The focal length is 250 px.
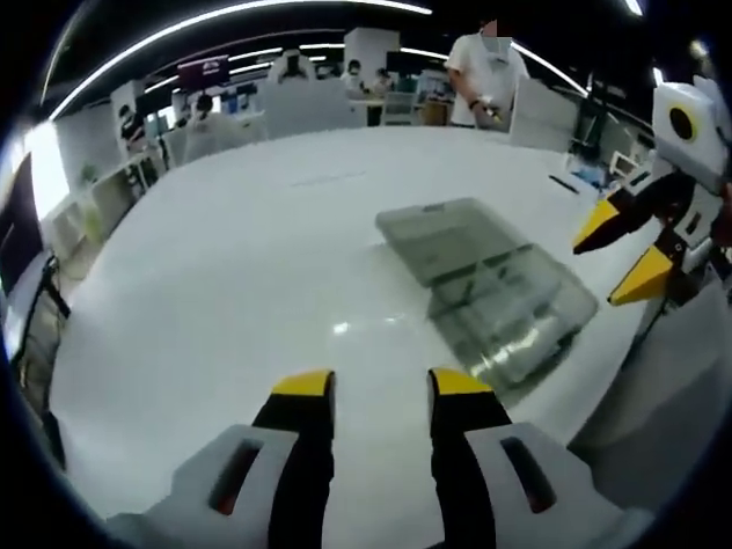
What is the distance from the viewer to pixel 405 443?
0.15 metres

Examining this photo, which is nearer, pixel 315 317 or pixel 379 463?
pixel 379 463

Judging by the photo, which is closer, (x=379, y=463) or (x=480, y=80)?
(x=379, y=463)

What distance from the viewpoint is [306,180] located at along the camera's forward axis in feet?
1.65

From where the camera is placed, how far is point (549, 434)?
0.13 m

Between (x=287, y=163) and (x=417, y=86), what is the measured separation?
3.30 metres

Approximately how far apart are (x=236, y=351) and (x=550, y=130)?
5.271ft

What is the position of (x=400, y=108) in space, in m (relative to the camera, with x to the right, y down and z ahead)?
(0.412, -2.094, 2.574)

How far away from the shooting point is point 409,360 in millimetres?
205

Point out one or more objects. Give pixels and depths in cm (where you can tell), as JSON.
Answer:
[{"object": "person", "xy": [488, 71], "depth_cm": 96.5}, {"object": "white table", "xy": [251, 262], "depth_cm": 30.4}, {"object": "clear plastic box", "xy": [511, 314]}]

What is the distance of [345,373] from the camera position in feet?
0.65

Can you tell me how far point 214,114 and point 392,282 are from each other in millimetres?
2268

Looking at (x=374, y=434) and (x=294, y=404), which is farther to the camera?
(x=374, y=434)

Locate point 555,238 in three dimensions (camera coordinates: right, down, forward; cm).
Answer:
(33.8, -6.3, 34.1)

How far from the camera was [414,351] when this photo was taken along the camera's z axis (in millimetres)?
211

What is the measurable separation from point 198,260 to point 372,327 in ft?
0.92

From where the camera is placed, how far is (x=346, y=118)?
1.09m

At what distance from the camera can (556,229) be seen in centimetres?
36.2
